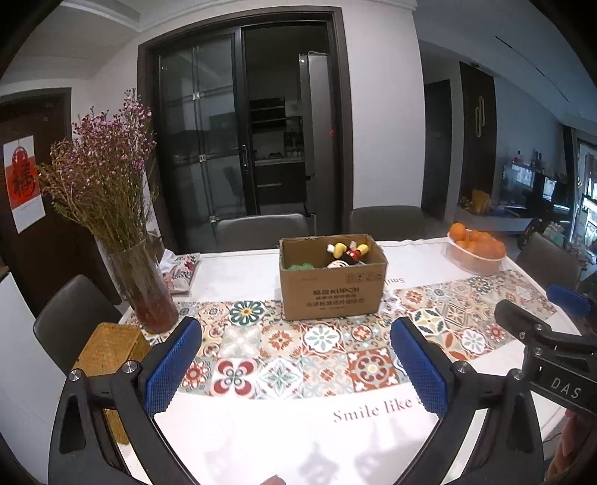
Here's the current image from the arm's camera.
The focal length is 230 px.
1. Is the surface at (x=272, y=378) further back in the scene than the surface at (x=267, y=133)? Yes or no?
No.
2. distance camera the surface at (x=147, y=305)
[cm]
The depth is 47.3 centimetres.
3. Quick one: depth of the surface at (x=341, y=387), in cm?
I'd say 37.5 centimetres.
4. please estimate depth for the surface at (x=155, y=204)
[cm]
158.8 centimetres, roughly.
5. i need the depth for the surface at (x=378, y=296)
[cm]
That's 50.8 centimetres.
